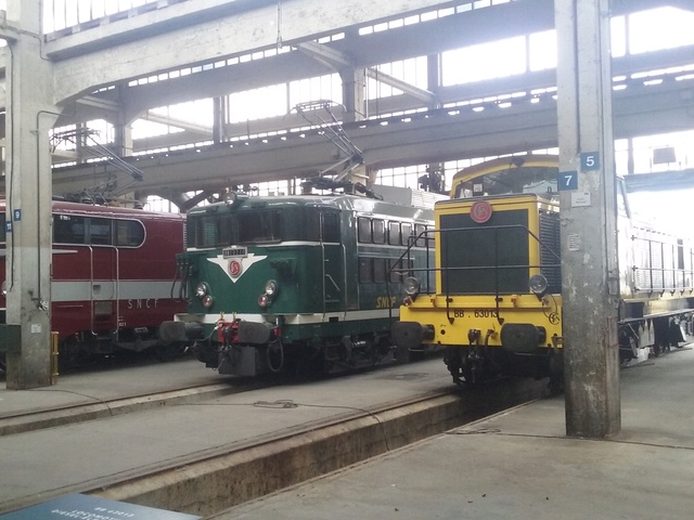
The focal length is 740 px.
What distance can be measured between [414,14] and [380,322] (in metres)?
5.82

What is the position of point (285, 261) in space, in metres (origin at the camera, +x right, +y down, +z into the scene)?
(-0.96, 0.03, 11.52)

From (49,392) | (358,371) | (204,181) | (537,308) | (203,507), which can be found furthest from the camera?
(204,181)

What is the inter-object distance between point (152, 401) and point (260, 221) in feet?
10.7

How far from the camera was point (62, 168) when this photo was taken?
73.0 ft

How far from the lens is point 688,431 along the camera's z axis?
24.9ft

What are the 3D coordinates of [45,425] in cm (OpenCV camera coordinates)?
(-375, 205, 910)

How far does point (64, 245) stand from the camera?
13.8 metres

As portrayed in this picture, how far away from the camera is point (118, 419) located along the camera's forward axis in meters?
9.13

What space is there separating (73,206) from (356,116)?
40.6 ft

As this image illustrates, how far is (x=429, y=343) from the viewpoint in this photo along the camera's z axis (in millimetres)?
10229

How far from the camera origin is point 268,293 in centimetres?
1153

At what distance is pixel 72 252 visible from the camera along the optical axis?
1390cm

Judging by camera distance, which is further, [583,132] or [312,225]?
[312,225]

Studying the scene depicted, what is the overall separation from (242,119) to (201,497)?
31.7 metres

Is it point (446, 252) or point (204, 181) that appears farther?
point (204, 181)

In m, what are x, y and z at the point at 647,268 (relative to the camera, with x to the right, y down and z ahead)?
(5.13, 0.14, 12.72)

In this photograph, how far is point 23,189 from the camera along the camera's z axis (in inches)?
466

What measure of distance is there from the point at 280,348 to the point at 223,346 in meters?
0.89

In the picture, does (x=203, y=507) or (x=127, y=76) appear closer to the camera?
(x=203, y=507)

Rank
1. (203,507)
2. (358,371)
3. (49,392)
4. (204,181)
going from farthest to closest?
(204,181) → (358,371) → (49,392) → (203,507)

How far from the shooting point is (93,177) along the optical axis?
21.8 metres

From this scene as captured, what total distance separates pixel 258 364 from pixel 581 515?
7.10m
